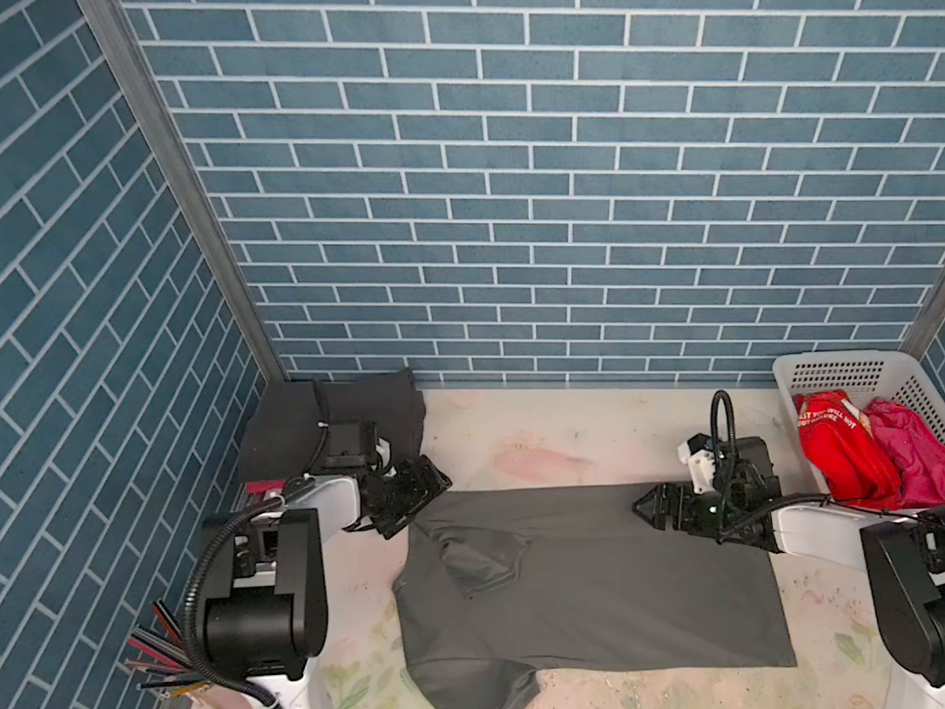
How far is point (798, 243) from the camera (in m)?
1.036
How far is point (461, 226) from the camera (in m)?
1.010
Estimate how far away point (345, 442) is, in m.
0.825
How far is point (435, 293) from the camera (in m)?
1.105
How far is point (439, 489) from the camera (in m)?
0.924
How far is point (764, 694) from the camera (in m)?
0.872
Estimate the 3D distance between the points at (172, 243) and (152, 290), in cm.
9.7
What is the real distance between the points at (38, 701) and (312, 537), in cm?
41.8
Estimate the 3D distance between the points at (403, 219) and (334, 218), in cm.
10.6
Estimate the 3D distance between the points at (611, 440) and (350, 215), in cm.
56.8
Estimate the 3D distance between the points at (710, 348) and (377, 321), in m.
0.615
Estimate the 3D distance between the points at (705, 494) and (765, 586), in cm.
19.1
